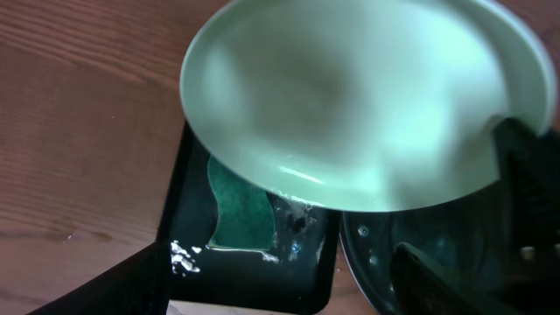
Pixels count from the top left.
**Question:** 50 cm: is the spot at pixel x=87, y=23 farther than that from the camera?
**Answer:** no

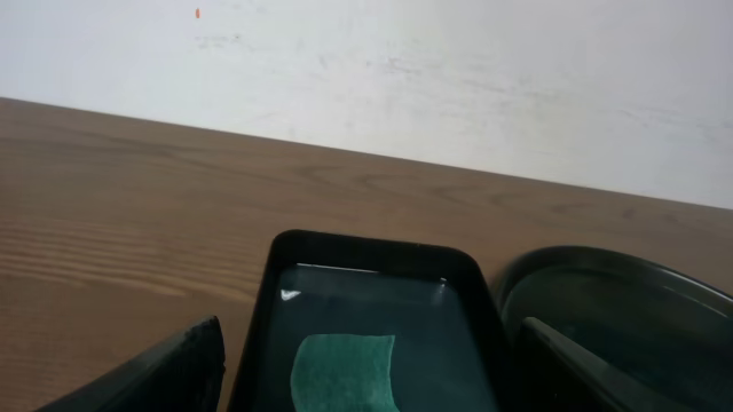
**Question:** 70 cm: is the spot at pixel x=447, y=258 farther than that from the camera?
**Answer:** no

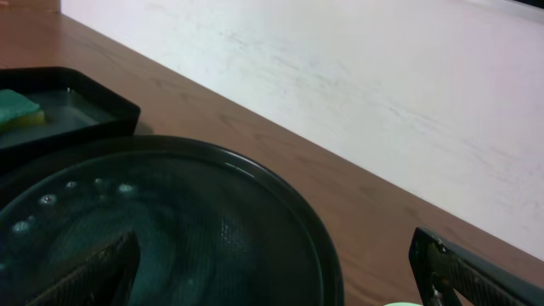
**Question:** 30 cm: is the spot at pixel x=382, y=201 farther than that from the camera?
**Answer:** yes

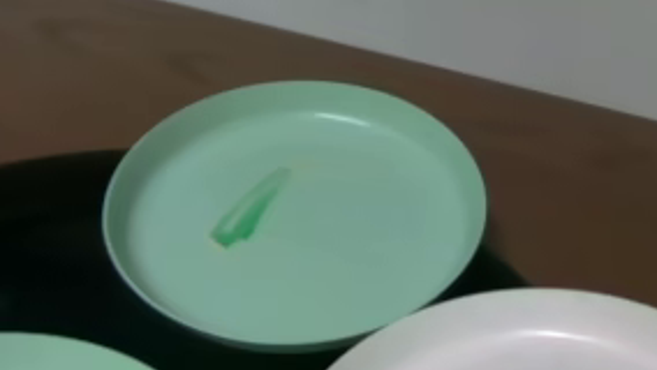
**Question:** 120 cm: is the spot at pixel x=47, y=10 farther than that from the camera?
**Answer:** no

